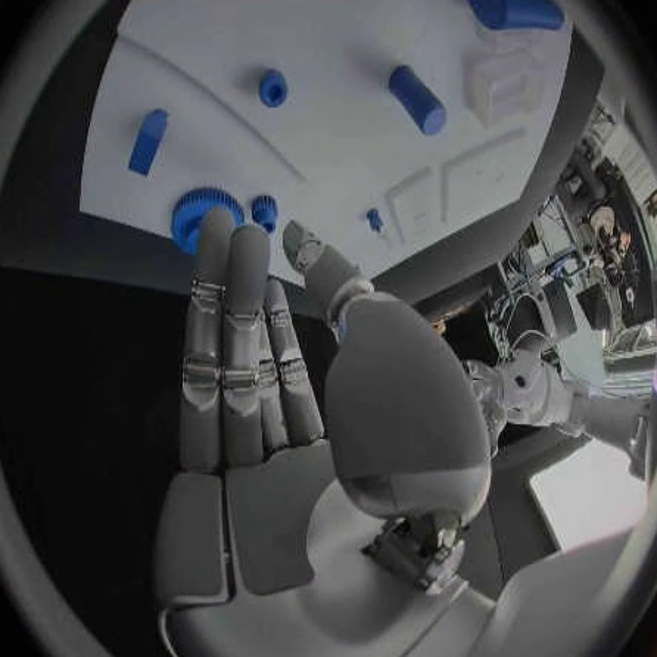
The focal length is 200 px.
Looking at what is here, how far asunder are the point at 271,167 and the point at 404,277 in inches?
14.36

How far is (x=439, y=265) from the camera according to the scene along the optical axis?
0.414 meters

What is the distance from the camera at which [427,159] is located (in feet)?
0.469

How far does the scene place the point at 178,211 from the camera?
110 mm

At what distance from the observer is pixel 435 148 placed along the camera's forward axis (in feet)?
0.432

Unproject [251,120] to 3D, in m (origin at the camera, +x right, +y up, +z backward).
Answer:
(-0.043, 0.095, -0.083)

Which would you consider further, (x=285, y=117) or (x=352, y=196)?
(x=352, y=196)

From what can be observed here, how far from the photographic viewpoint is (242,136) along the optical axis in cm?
9.4

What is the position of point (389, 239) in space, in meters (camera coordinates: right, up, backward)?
(0.085, 0.099, -0.256)

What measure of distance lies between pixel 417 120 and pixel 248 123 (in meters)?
0.093

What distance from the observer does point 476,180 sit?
0.172 meters

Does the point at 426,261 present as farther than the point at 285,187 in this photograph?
Yes

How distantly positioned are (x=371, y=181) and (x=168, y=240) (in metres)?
0.198

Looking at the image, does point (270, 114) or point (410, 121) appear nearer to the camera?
point (270, 114)

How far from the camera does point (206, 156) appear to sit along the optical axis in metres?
0.095

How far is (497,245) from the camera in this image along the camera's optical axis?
385 millimetres

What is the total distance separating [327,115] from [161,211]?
0.135 m
